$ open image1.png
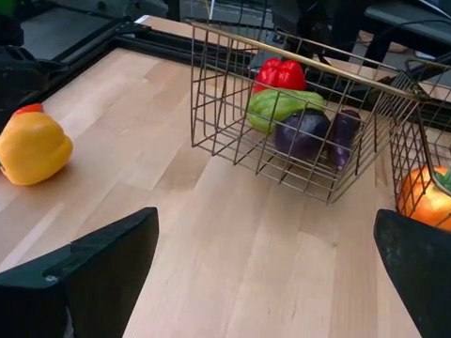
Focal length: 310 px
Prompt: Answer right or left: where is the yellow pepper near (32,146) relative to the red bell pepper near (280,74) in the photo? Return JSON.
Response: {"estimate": "left"}

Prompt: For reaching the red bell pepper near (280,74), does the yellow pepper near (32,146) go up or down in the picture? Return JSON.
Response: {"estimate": "up"}

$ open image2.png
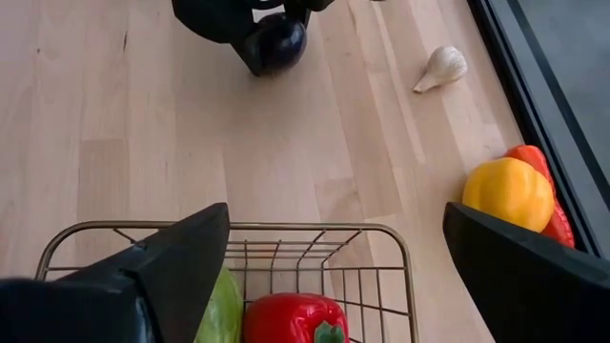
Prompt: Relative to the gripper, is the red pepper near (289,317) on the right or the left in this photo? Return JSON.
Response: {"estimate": "left"}

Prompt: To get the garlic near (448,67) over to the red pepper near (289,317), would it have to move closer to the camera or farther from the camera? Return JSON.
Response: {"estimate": "closer"}

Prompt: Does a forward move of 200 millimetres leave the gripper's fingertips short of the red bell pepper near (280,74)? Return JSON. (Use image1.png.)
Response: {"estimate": true}

